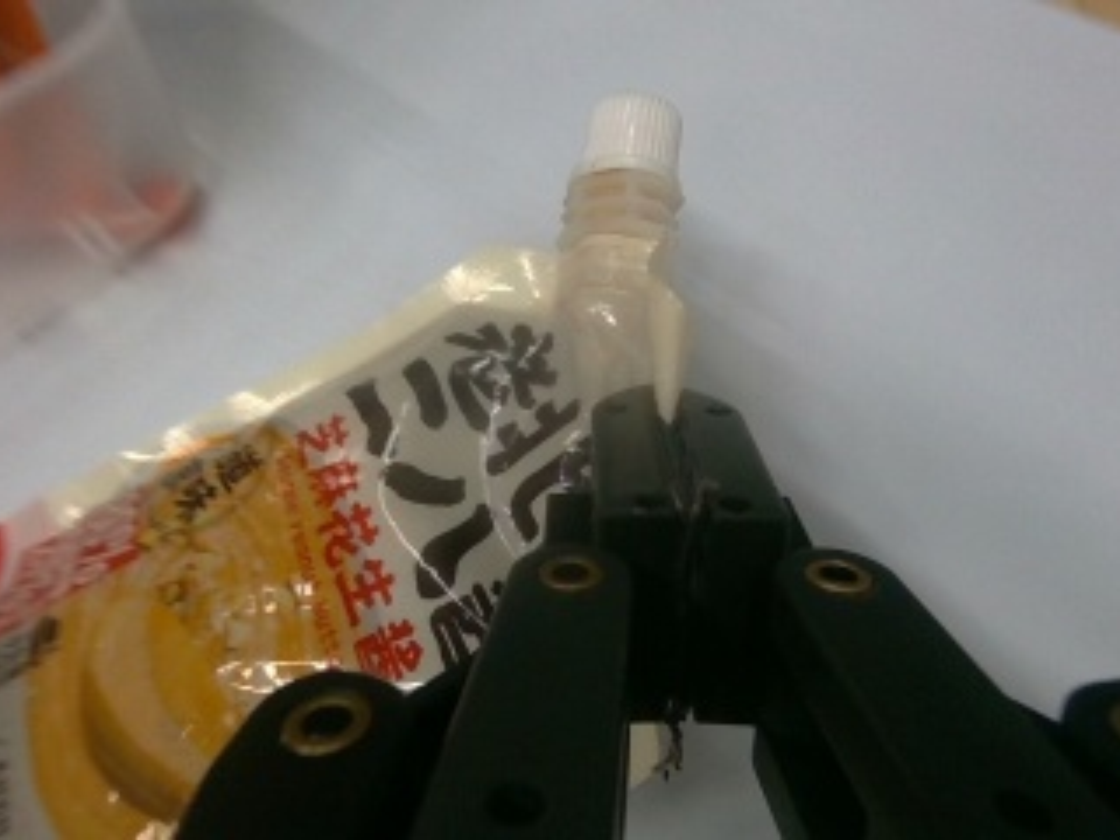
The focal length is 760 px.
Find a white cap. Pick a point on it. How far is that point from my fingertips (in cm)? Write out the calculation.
Where the fingertips would meet: pixel (642, 463), depth ≈ 11.2 cm
White cap: pixel (631, 124), depth ≈ 11.4 cm
Ahead = object depth - fingertip depth = 11.4 - 11.2 = 0.2 cm
Right of the fingertips ≈ -0.1 cm
Down from the fingertips ≈ -5.1 cm
Distance = sqrt(ahead^2 + right^2 + down^2) = sqrt(0.2^2 + (-0.1)^2 + (-5.1)^2) = 5.1 cm
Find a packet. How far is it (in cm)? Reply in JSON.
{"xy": [281, 547], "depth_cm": 12.0}
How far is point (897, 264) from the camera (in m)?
0.17
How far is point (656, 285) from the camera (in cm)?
10.3
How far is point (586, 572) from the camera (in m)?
0.07
